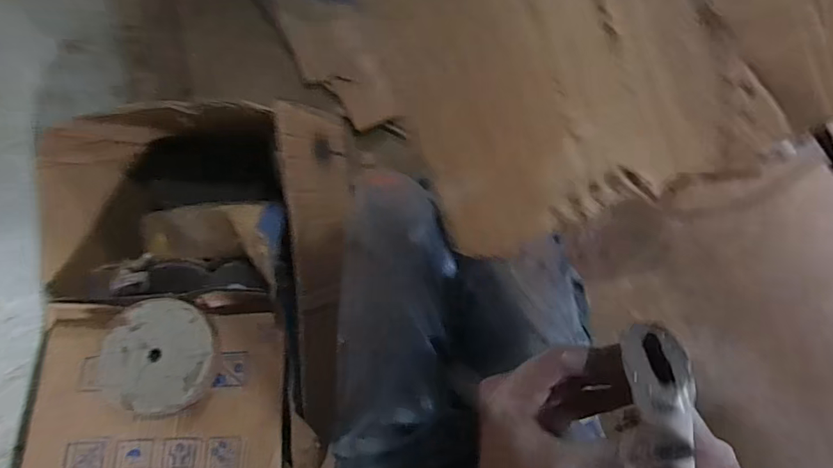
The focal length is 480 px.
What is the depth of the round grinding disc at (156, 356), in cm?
64.5
